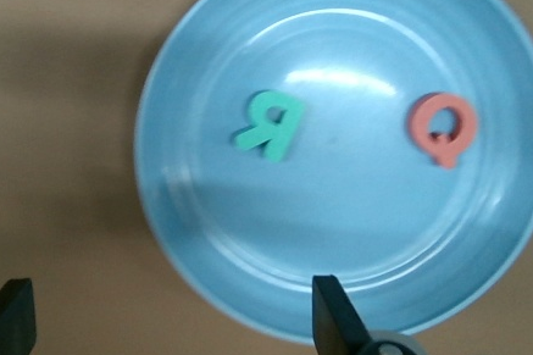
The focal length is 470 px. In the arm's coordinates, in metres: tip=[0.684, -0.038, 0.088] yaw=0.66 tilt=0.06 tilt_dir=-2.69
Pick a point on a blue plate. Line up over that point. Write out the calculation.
Blue plate: pixel (179, 220)
Where the gripper would land: (191, 210)
Error right in the image ≈ -0.007 m
Error up in the image ≈ -0.004 m
Image right, in the arm's axes = (cos(yaw), sin(yaw)) = (cos(0.66), sin(0.66)) = (0.790, 0.613)
Image up, in the arm's axes = (-sin(yaw), cos(yaw)) = (-0.613, 0.790)
Move = error right · image right + error up · image up = -0.007 · (0.790, 0.613) + (-0.004) · (-0.613, 0.790) = (-0.003, -0.007) m
Target = tip + move = (0.684, -0.038) + (-0.003, -0.007) = (0.681, -0.045) m
Distance to move = √((-0.003)² + (-0.007)²) = 0.008 m
Lined up before the move (within 0.02 m)? 0.008 < 0.02, so yes
